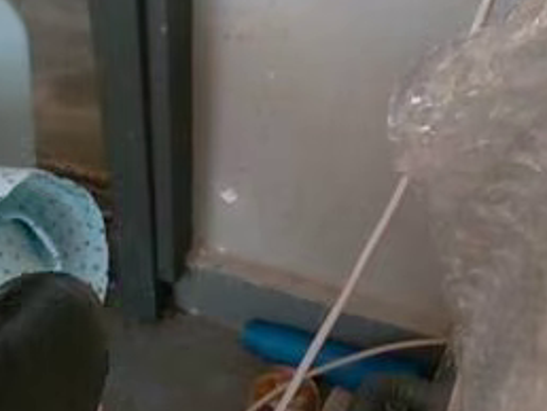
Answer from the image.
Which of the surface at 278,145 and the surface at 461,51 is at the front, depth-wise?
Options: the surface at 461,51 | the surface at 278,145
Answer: the surface at 461,51
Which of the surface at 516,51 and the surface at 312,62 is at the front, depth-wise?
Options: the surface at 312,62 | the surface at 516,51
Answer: the surface at 516,51
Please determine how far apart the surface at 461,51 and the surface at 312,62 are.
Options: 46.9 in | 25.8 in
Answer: 25.8 in
